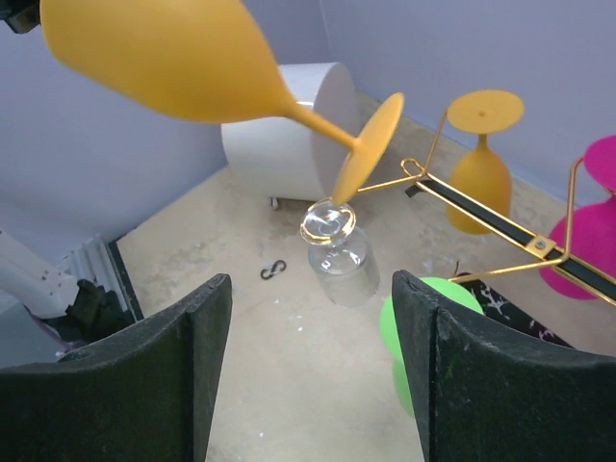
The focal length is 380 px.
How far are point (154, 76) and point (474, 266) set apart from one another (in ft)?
1.817

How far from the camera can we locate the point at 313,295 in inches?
25.81

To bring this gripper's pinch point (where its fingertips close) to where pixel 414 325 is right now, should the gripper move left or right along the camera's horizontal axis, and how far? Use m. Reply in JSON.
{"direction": "right", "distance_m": 0.032}

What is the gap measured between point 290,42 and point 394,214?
1.659 ft

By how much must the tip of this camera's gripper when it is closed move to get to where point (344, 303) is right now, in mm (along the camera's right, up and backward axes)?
(34, -60, -273)

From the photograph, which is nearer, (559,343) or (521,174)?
(559,343)

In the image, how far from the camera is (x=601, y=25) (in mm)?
453

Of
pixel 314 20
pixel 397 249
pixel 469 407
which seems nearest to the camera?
pixel 469 407

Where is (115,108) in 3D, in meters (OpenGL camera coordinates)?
(-0.405, 0.260, -0.760)

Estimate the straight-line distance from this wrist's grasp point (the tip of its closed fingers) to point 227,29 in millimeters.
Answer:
126

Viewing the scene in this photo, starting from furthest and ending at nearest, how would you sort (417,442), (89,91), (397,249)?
(89,91)
(397,249)
(417,442)

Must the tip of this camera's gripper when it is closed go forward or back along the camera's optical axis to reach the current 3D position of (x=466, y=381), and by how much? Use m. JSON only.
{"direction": "back", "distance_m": 0.072}

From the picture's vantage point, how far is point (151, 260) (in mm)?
816

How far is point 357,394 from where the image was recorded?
0.539m

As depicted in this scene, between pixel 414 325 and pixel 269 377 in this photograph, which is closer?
pixel 414 325

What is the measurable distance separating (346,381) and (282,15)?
0.782 meters

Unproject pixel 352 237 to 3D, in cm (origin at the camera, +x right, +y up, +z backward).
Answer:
(3.8, -0.1, -38.1)

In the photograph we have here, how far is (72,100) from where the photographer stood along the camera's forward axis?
0.710 meters

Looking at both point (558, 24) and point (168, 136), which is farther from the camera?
point (168, 136)

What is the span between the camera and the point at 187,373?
0.317 feet

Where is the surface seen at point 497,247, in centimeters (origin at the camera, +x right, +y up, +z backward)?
(29.7, -1.9, -61.1)

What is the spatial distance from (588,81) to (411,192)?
0.320m

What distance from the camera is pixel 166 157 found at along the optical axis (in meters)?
0.883

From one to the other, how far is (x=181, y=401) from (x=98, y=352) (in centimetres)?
2.8

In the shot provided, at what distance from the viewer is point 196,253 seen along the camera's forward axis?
2.591ft

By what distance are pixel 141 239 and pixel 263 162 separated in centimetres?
41.1

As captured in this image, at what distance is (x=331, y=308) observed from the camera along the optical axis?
24.82 inches
